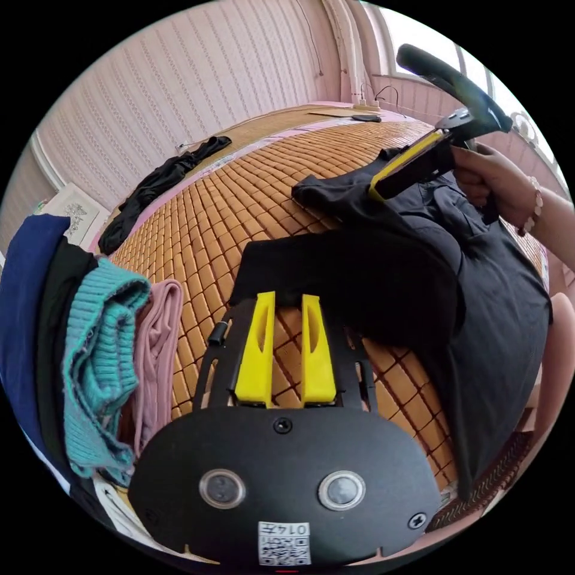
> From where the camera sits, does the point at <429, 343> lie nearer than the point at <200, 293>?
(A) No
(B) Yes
B
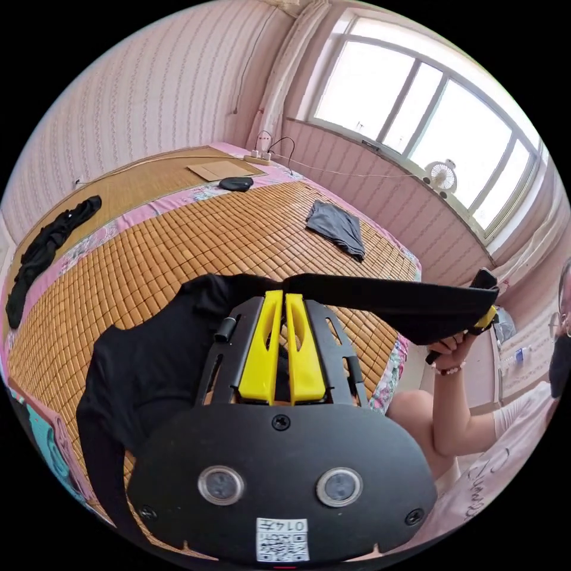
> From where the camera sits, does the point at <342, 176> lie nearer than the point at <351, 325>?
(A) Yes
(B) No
B
